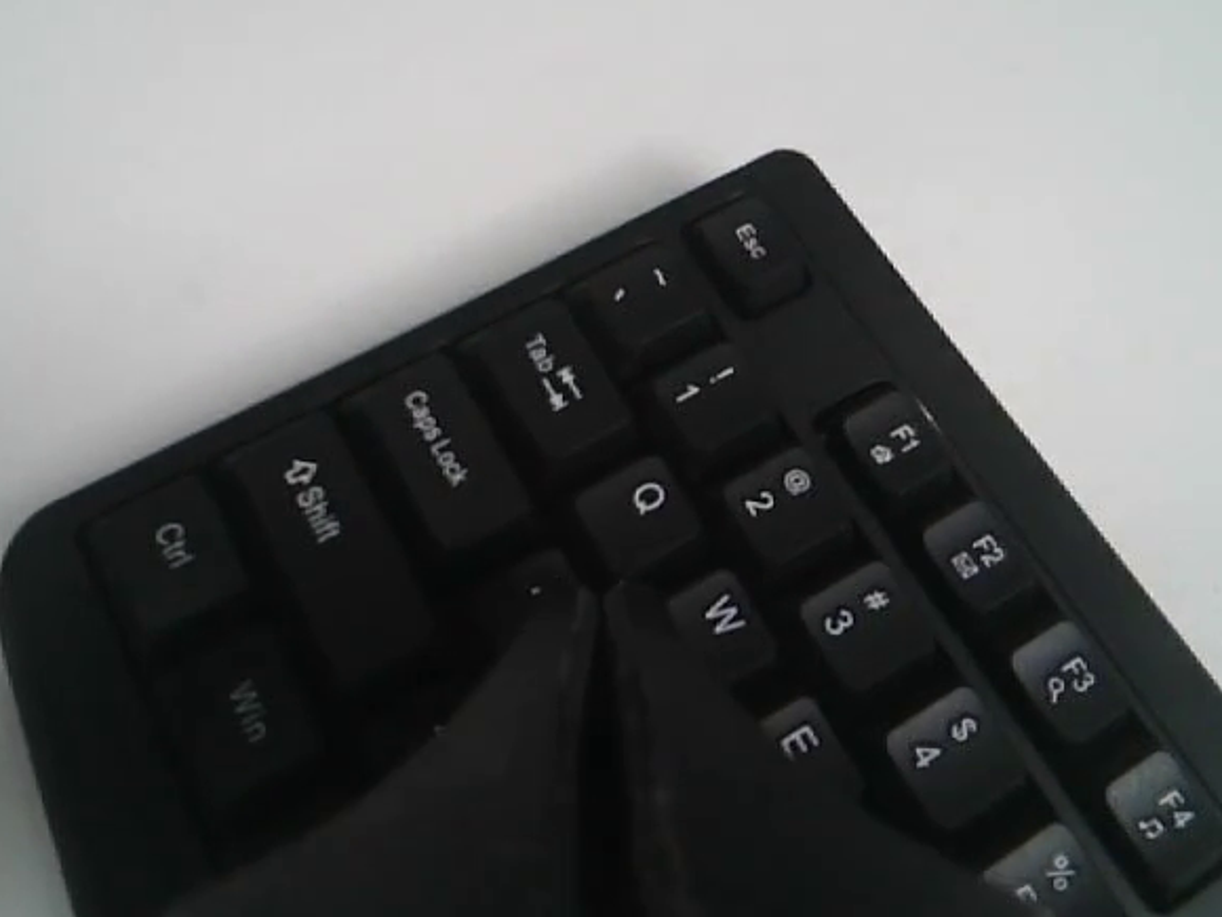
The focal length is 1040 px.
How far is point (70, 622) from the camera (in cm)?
14.1
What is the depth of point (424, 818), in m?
0.067
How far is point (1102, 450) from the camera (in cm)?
17.8
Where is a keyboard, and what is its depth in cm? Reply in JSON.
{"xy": [708, 407], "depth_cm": 15.2}
